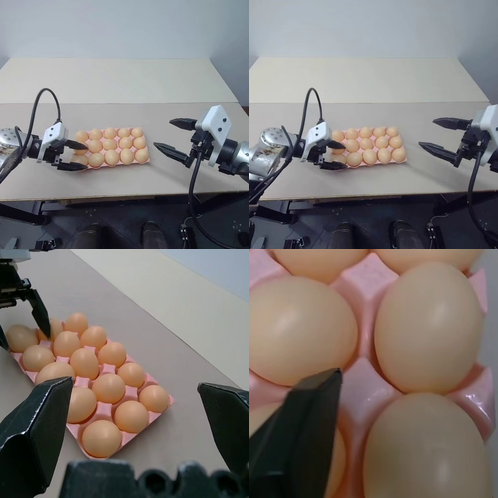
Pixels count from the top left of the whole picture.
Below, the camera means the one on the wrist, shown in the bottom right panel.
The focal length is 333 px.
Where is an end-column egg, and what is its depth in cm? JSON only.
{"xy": [427, 470], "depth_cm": 8.7}
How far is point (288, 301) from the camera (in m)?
0.105
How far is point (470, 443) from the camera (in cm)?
9.6
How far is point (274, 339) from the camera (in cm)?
9.9
